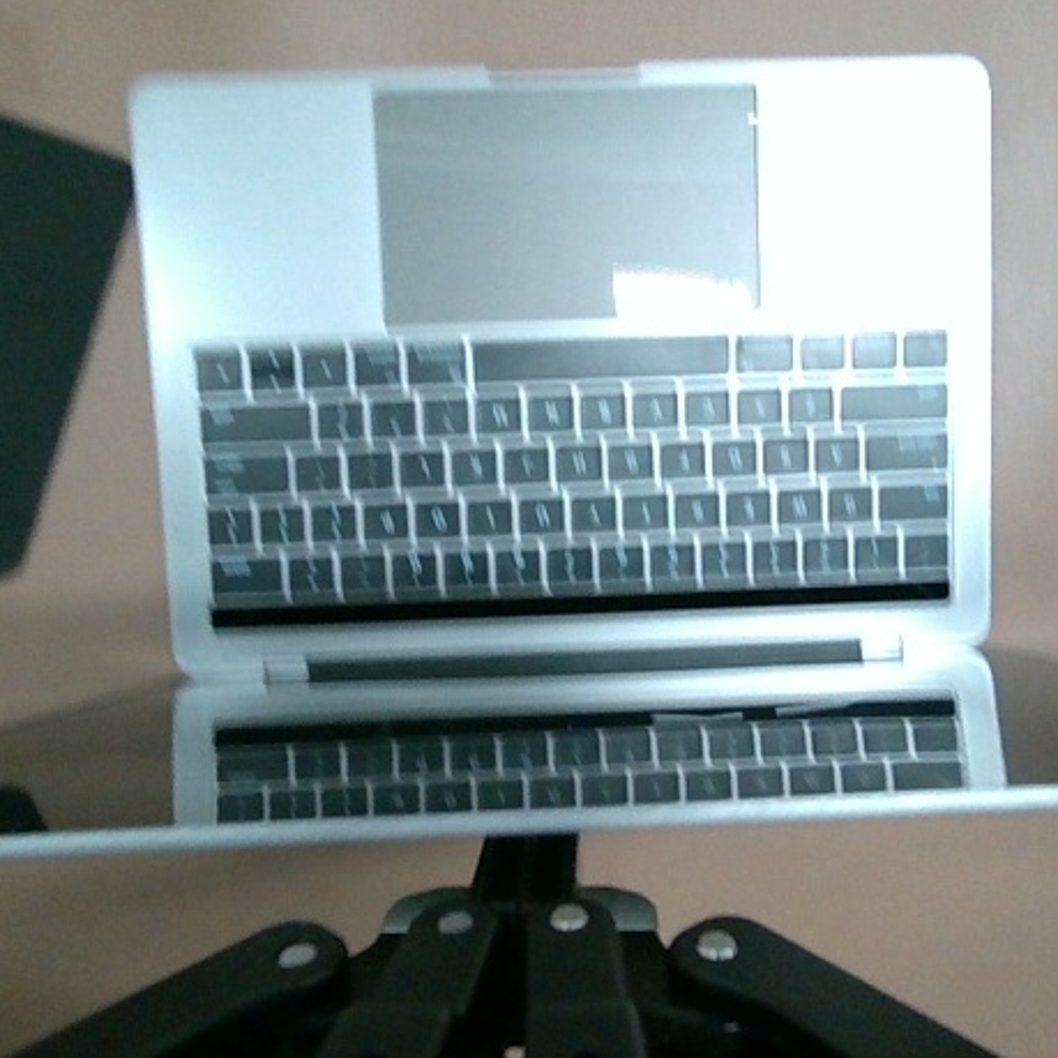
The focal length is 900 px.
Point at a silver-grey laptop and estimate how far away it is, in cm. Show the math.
Pixel: (572, 383)
Edges: (161, 457), (990, 437)
Span in pixels = sqrt((990 - 161)^2 + (457 - 437)^2) = 829 px
Physical span: about 30.1 cm
Distance = focal length * physical span / span in pixels = 900 * 30.1 / 829 = 32.7 cm
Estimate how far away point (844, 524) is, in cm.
32.7
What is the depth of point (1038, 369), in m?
0.33
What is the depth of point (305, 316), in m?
0.32
